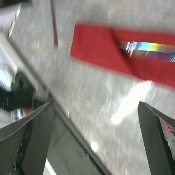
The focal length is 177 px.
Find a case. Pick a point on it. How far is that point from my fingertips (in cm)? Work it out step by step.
Where the fingertips would meet: pixel (96, 106), depth ~ 14.9 cm
Case: pixel (103, 50), depth ~ 34.1 cm
Forward = object depth - fingertip depth = 34.1 - 14.9 = 19.2 cm
Right of the fingertips ~ 1.3 cm
Down from the fingertips ~ -8.2 cm
Distance = sqrt(forward**2 + right**2 + down**2) = sqrt(19.2**2 + 1.3**2 + (-8.2)**2) = 20.9 cm
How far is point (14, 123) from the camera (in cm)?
9.9
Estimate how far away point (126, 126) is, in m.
0.342
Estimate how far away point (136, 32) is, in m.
0.312
